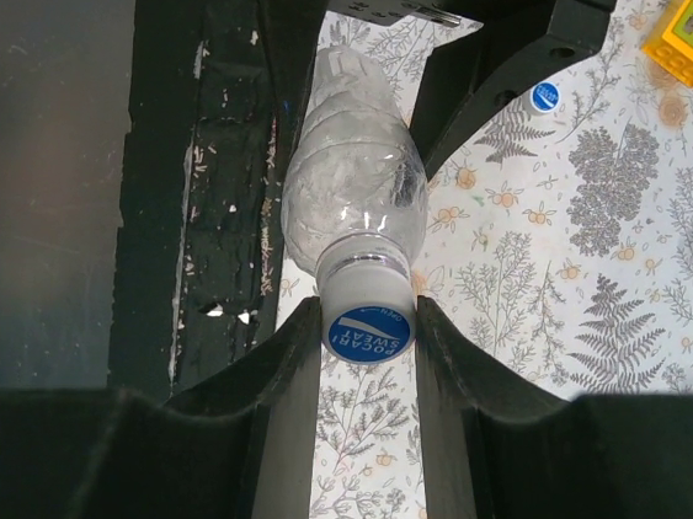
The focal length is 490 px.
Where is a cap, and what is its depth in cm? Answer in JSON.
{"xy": [540, 102], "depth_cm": 42.9}
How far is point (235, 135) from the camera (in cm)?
42.3
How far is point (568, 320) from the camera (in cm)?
45.9
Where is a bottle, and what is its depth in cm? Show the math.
Pixel: (355, 196)
Edges: (284, 197), (426, 213)
Size in the image = sqrt((426 - 284)**2 + (213 - 197)**2) = 143 px
Actual size ~ 5.5 cm
Depth = focal length * actual size / size in the image = 490 * 5.5 / 143 = 18.8 cm
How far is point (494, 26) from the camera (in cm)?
17.6
